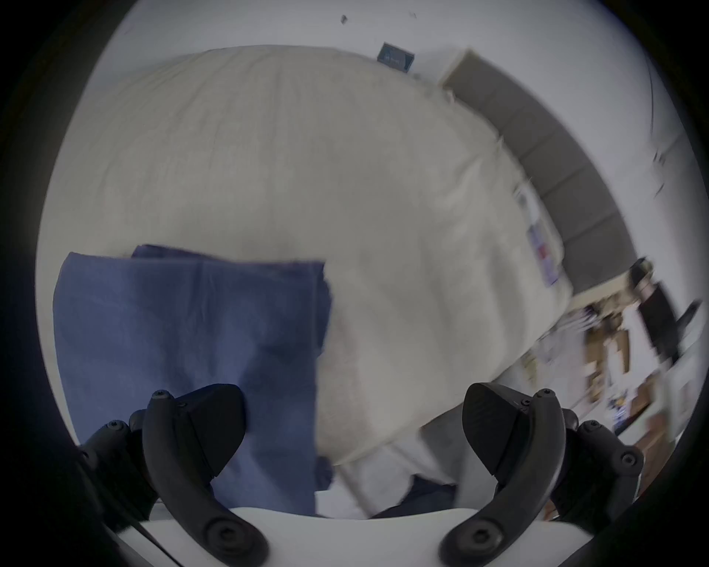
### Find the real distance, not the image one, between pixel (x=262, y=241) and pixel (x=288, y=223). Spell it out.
Three centimetres

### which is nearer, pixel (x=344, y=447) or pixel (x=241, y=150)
Pixel (x=344, y=447)

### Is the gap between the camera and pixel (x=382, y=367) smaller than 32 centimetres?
Yep

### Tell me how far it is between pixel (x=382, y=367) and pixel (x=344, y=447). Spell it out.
Eight centimetres

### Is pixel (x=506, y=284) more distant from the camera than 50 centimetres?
Nope

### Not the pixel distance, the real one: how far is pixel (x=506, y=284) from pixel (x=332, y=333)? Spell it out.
Thirty-two centimetres

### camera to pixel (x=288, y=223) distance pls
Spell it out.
Seventeen centimetres

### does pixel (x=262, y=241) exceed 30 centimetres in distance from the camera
Nope

